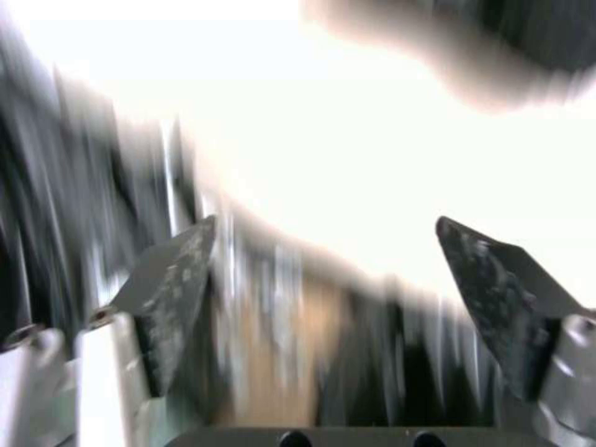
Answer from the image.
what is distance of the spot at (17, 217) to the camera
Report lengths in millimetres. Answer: 237 millimetres
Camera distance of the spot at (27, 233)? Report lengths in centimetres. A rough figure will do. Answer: 24 centimetres
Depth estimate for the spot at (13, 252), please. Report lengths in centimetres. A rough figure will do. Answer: 24 centimetres
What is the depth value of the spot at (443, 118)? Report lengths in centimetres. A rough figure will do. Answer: 35 centimetres
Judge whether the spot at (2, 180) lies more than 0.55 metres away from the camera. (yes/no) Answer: no
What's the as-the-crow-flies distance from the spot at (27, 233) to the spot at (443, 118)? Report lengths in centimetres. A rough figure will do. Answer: 41 centimetres
